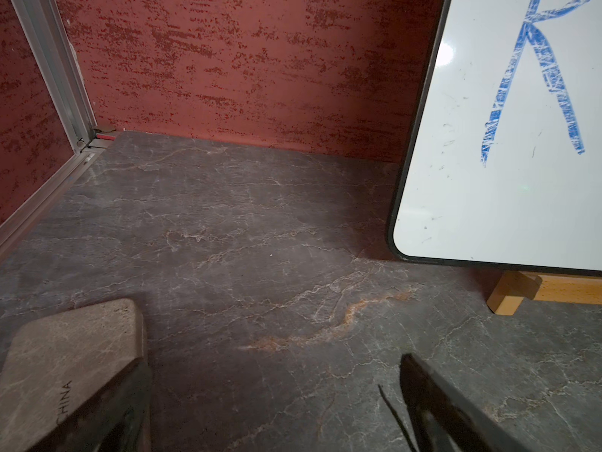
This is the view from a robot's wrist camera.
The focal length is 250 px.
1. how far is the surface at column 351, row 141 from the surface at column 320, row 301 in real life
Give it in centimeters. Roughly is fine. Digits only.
31
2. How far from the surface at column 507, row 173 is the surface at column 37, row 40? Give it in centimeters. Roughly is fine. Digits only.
52
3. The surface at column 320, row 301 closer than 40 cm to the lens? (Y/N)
Y
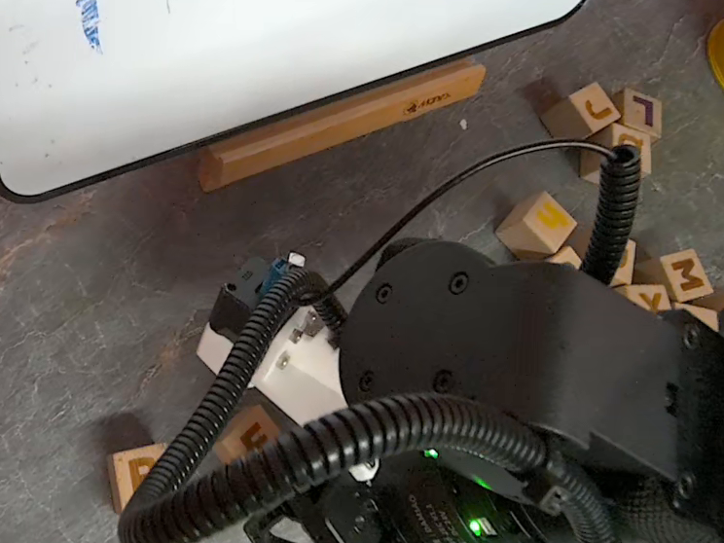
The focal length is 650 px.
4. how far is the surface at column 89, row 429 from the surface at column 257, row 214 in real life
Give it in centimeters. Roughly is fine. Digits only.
17
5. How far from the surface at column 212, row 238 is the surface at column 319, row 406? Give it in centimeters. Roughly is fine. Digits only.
16
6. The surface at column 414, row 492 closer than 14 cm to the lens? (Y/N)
N
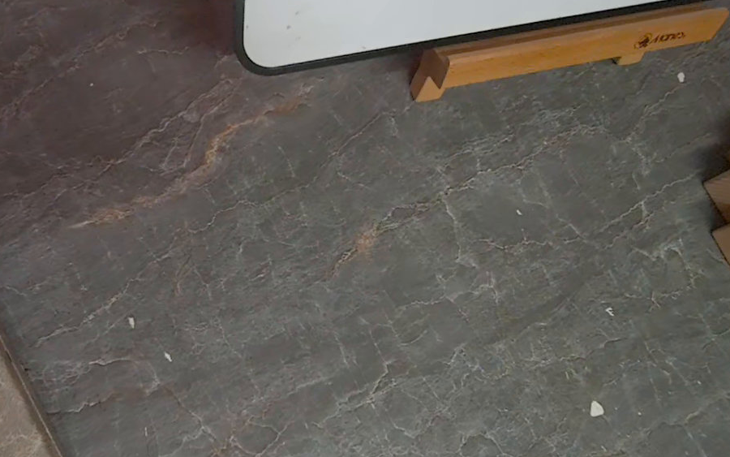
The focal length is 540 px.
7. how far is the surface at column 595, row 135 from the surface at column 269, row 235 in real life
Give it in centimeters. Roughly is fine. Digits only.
24
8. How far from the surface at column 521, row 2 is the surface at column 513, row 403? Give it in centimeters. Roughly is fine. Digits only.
22
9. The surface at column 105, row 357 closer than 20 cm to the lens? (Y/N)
N
